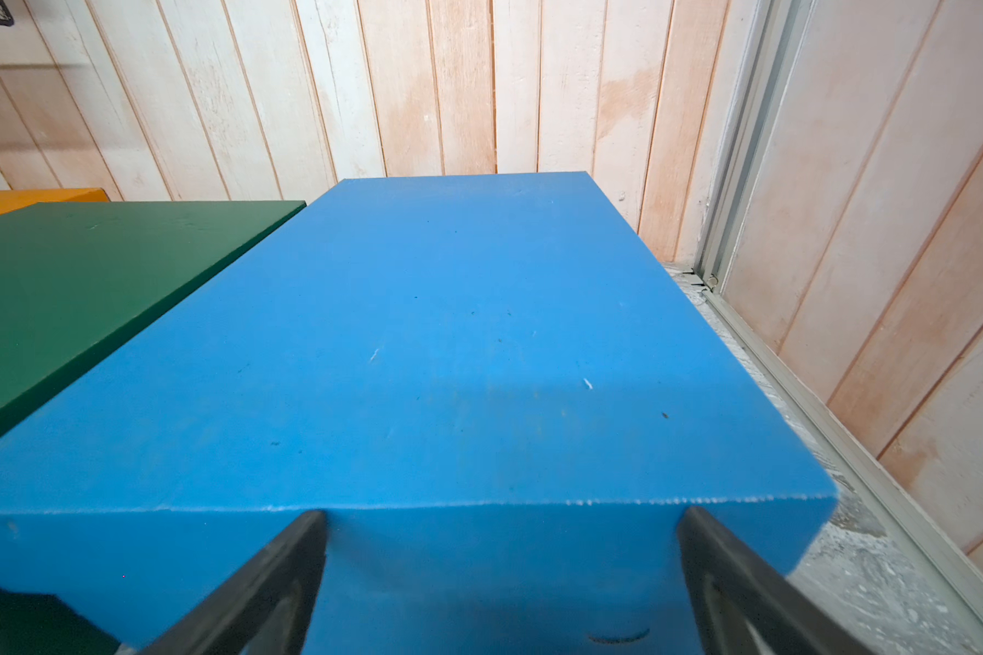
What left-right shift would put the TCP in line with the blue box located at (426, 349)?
3.2 centimeters to the left
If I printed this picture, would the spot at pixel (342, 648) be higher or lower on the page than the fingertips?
lower
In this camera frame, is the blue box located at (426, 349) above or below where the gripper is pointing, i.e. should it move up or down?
up
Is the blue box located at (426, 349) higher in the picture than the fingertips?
yes
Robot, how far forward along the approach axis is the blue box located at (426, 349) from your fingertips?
6.0 centimeters
